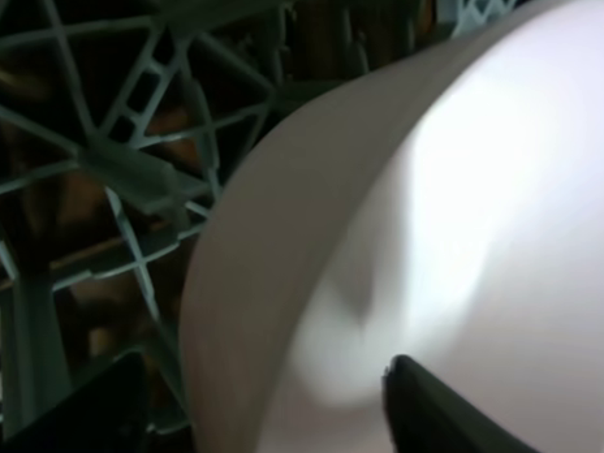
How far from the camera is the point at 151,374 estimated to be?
17.3cm

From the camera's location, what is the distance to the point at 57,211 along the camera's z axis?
0.135 meters

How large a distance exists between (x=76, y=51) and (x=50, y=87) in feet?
0.046

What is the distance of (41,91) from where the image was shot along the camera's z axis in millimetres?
124

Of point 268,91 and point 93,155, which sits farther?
point 268,91

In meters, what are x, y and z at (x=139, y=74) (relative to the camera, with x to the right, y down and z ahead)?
(-0.054, -0.050, 0.136)

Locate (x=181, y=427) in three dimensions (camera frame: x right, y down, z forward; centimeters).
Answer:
(-5.1, 8.5, 17.5)

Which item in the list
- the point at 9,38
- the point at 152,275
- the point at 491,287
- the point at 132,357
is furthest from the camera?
the point at 152,275

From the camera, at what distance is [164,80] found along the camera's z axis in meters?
0.139

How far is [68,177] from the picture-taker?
13.4 centimetres

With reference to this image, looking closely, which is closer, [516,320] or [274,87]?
[516,320]

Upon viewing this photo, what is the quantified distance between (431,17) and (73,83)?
0.170 m

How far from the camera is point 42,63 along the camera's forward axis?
122 millimetres

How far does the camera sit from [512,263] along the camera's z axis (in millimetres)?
137

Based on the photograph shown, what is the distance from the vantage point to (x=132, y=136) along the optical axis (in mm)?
138

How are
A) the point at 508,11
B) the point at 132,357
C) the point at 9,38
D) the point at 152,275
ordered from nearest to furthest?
the point at 132,357
the point at 9,38
the point at 152,275
the point at 508,11

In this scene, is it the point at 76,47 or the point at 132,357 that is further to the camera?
the point at 76,47

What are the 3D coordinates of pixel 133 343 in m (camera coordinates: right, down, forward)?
(-0.068, 0.047, 0.164)

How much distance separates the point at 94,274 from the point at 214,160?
58mm

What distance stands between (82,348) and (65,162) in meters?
0.073

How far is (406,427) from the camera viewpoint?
0.085 m

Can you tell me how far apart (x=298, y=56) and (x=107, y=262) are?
0.113m
